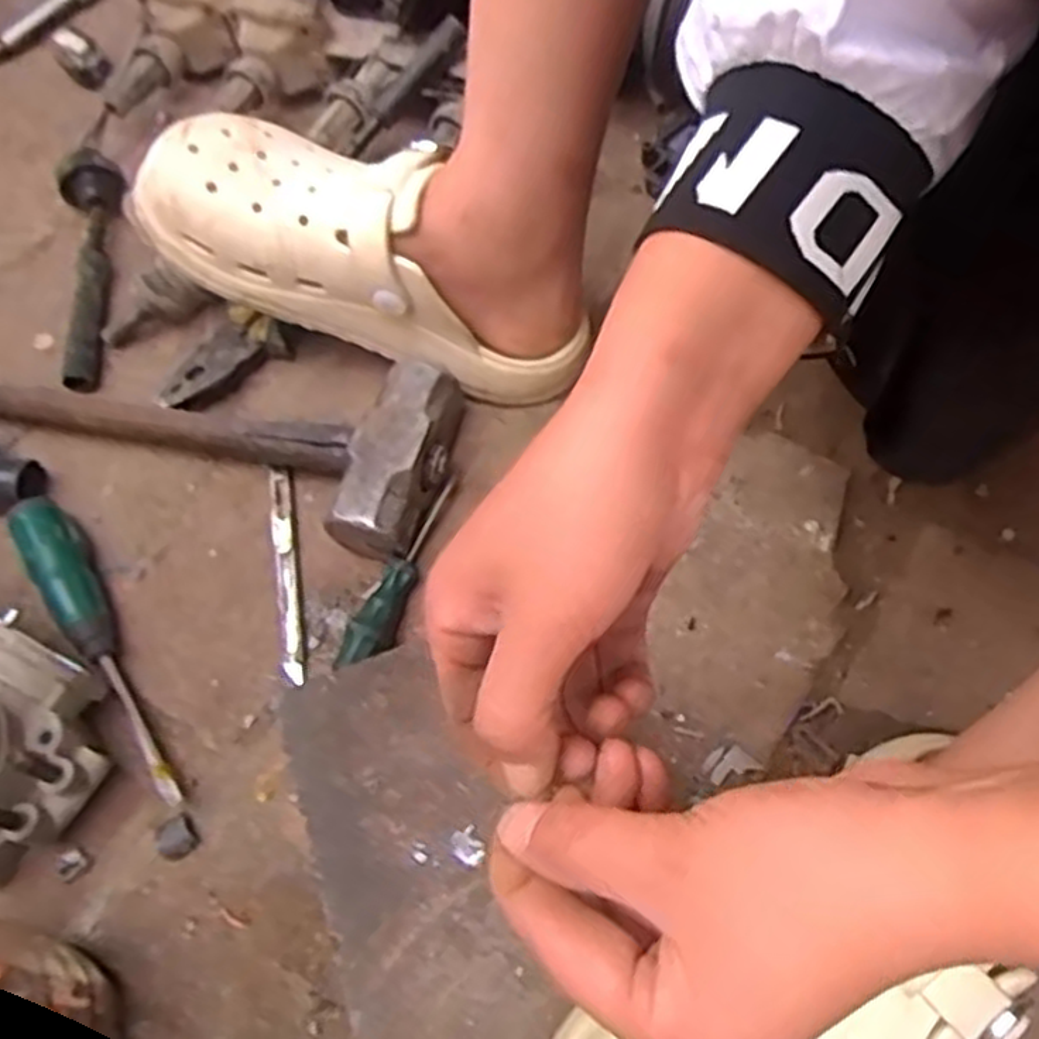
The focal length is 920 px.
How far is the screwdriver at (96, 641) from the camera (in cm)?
46.8
